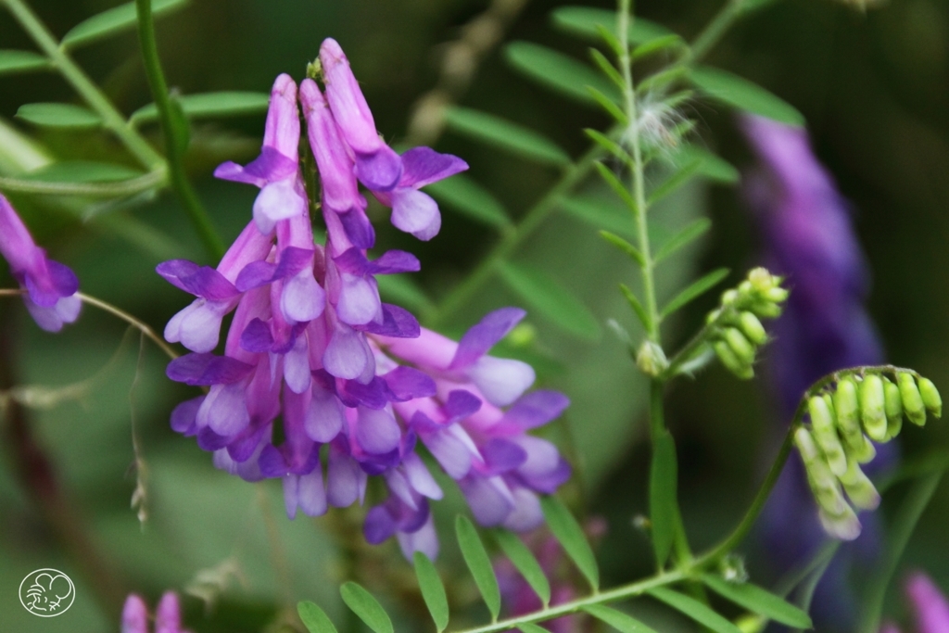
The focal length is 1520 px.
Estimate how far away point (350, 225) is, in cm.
17.8
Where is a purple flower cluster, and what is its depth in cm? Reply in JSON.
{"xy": [351, 340], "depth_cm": 17.7}
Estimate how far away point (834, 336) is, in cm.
28.3
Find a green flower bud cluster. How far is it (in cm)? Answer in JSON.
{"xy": [854, 438], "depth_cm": 18.2}
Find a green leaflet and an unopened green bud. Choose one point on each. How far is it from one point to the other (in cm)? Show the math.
Green leaflet: pixel (209, 106), depth ≈ 23.0 cm
Unopened green bud: pixel (827, 434), depth ≈ 18.3 cm
Difference in the image plane ≈ 9.4 cm
Depth difference = 23.0 - 18.3 = 4.7 cm
Total distance = √(difference in the image plane² + depth difference²) = √(9.4² + 4.7²) = 10.5 cm
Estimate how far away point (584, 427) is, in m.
0.318
